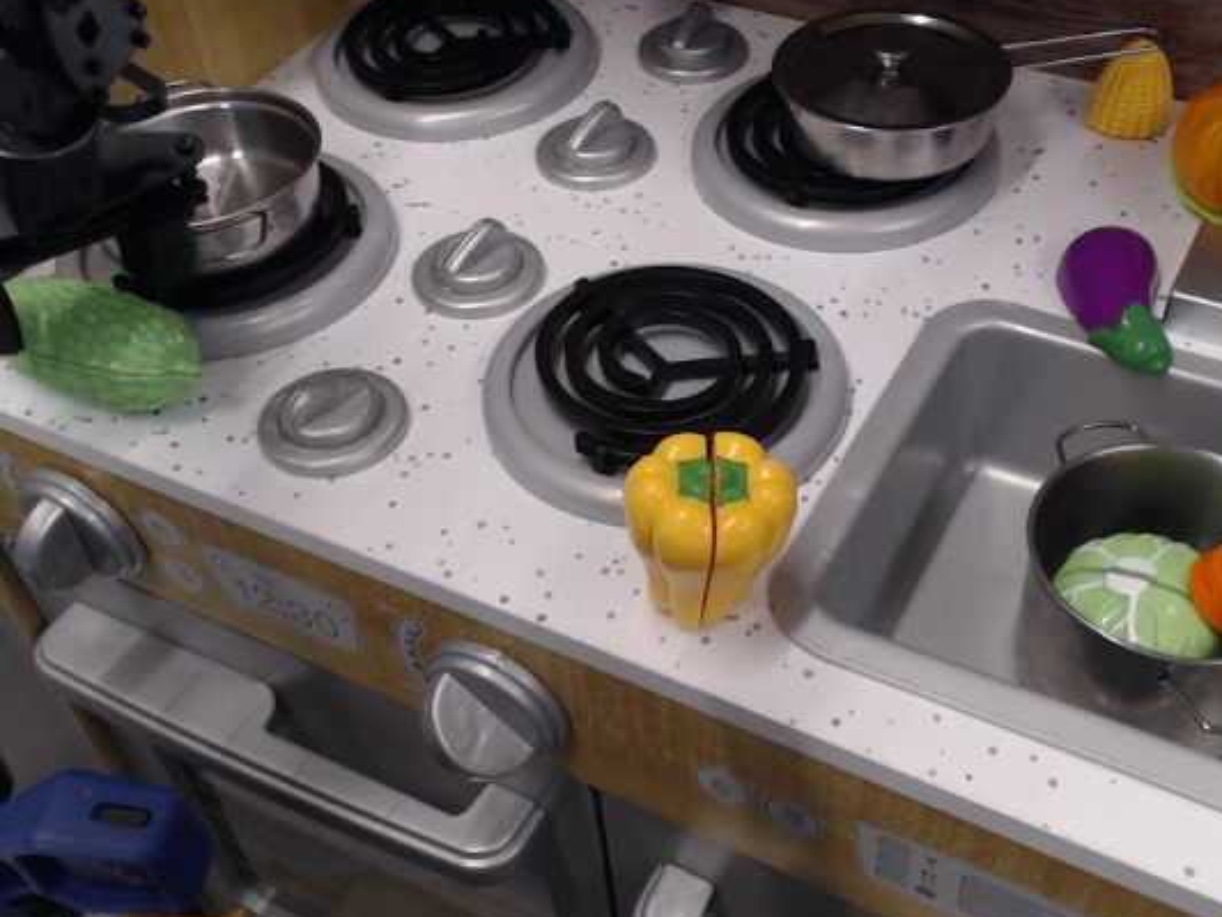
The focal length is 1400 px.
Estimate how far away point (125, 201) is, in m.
0.46
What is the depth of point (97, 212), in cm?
44.0
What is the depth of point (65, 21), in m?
0.35
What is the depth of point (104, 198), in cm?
44.1
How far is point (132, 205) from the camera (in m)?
0.46
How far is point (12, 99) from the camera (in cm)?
37.8
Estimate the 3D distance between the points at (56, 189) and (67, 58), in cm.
6.8
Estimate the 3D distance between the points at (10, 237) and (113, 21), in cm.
8.6
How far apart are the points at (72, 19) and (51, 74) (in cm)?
2.6
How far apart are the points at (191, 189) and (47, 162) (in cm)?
7.9
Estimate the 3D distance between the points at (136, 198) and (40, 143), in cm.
7.2
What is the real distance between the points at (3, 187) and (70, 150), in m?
0.03
